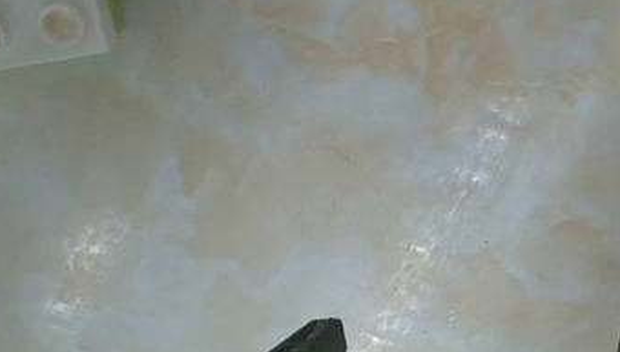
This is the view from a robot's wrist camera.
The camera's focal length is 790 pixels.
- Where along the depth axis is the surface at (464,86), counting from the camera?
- Around 243 mm
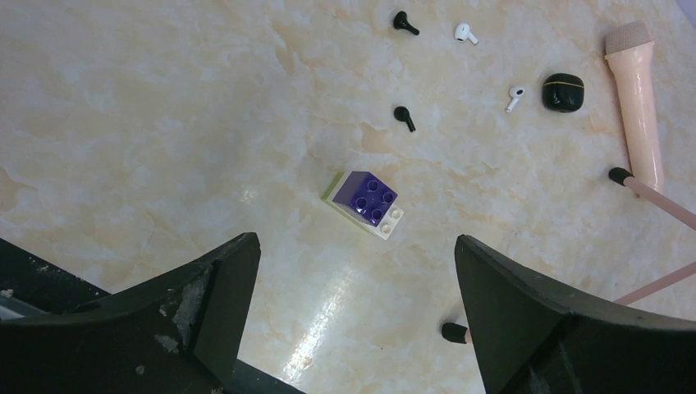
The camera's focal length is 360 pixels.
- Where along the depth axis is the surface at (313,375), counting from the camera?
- Around 343 mm
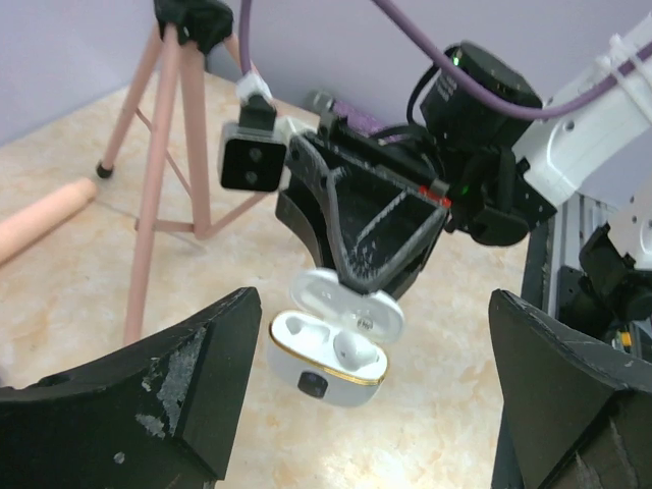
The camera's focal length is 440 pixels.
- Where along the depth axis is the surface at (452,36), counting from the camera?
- Around 682 mm
